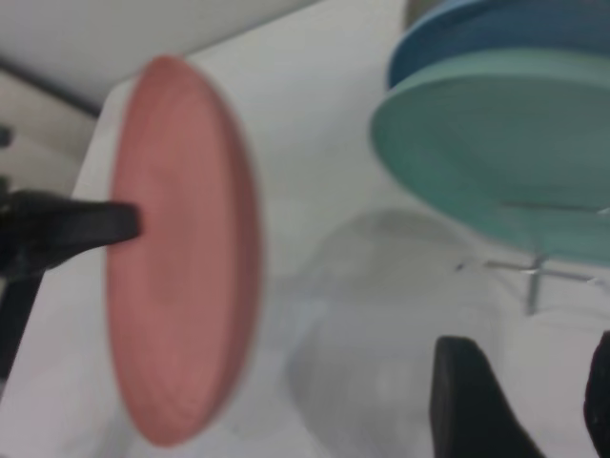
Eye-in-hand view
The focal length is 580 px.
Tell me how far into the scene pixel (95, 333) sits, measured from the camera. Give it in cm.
~71.9cm.

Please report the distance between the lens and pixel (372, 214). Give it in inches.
~19.8in.

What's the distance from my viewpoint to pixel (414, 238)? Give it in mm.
~466mm.

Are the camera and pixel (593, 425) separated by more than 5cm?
Yes.

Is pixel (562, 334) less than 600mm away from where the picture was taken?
Yes.

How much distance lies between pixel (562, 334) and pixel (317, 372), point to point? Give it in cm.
~19.4cm.

